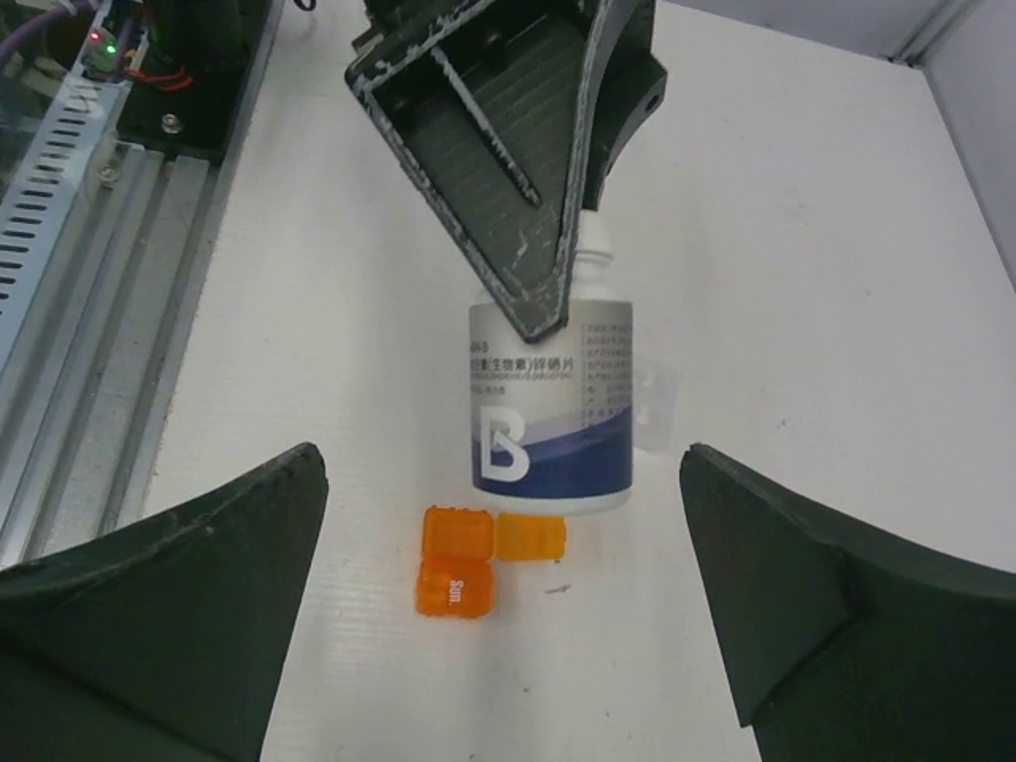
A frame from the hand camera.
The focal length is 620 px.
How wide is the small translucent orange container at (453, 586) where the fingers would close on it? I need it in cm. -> 2.8 centimeters.
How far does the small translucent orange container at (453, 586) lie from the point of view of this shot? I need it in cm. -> 32.7 centimeters.
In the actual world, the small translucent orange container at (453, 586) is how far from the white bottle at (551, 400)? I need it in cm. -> 19.1 centimeters.
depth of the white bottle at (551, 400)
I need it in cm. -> 17.1 centimeters.
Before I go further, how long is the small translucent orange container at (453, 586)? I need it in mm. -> 41 millimeters.
